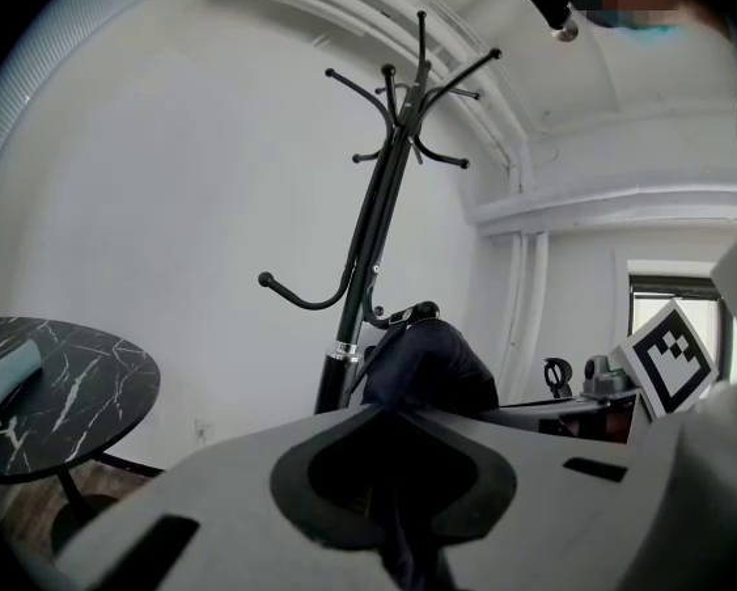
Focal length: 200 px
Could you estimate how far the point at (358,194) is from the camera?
98.6 cm
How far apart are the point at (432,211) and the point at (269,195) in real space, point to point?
98.8 cm
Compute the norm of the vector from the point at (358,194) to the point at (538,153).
173.1 cm
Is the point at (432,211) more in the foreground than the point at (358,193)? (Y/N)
N
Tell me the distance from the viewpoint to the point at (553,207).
96.7 cm
